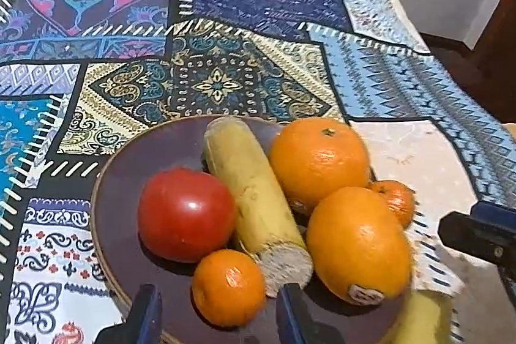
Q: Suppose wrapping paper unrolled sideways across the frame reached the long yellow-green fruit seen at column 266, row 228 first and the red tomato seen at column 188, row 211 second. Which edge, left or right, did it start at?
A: Right
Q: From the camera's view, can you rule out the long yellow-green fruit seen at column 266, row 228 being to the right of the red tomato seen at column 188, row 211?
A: No
